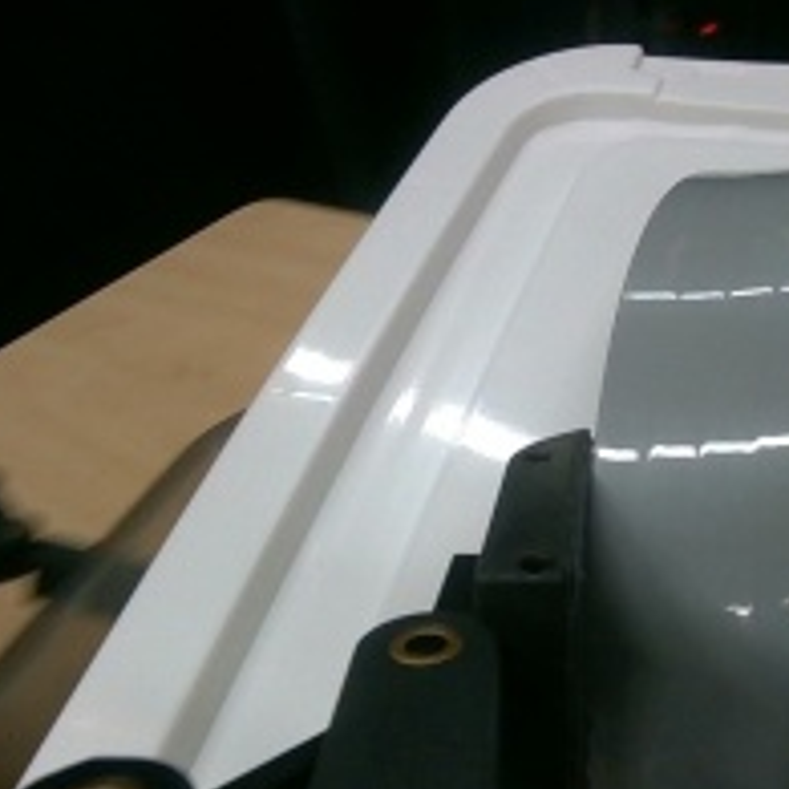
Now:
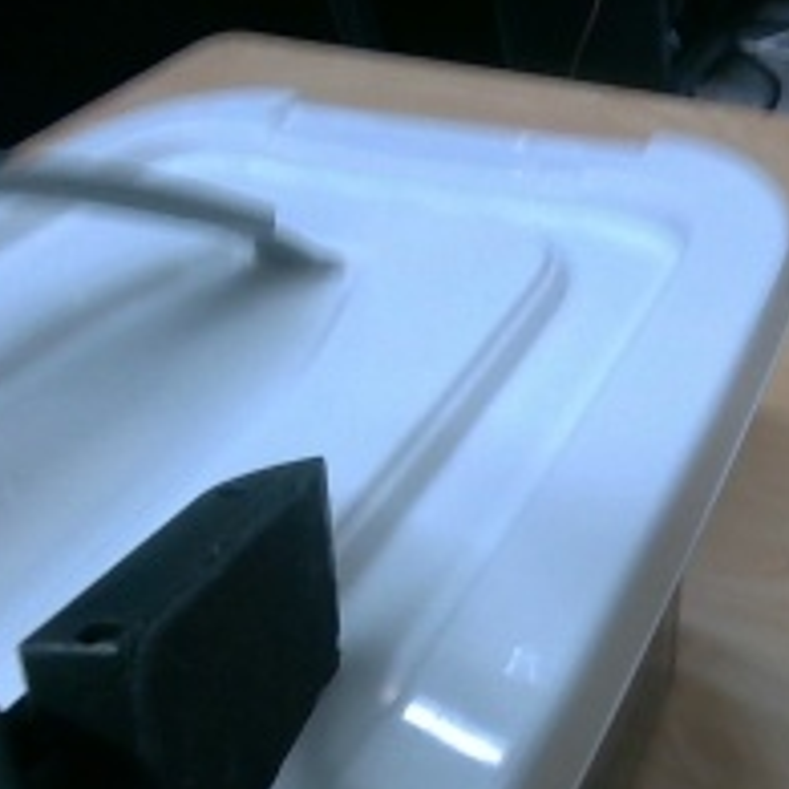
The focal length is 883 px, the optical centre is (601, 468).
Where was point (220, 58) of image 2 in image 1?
[258, 221]
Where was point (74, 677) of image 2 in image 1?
on the gripper
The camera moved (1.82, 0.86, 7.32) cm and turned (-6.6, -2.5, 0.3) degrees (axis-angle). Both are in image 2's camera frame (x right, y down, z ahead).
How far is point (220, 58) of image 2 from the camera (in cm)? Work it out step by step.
In image 1: (258, 221)
Lens distortion: small
Without the rotation = (258, 221) rotated by (6.6, 2.5, -0.3) degrees = (287, 114)
Parallax in x = 287 − 220 = 67 px
Pixels from centre = 287 − 601 = -314 px
Depth = (focal length × move right − pixels from centre × move ahead) / parallax = (883 × 1.82 − (-314) × 7.32) / 67 = (1607.06 − (-2298.48)) / 67 = 3905.54 / 67 = 58.3 cm
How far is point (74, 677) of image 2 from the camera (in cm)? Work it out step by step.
In image 1: it moves with the camera, so can't triangulate
Depth ≈ 6.0 cm
